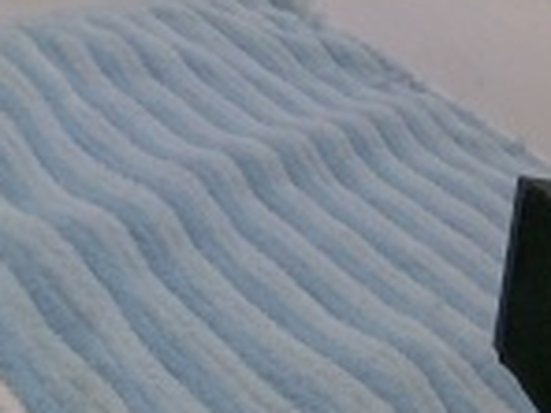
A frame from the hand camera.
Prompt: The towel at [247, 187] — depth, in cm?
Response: 27.9 cm

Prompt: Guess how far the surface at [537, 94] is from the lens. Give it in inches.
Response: 16.8 in

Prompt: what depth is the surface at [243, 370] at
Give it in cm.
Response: 21.4 cm

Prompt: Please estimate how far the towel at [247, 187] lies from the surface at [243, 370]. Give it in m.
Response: 0.082 m

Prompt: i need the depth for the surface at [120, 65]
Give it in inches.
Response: 12.5 in

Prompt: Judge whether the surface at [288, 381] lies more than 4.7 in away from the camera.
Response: yes

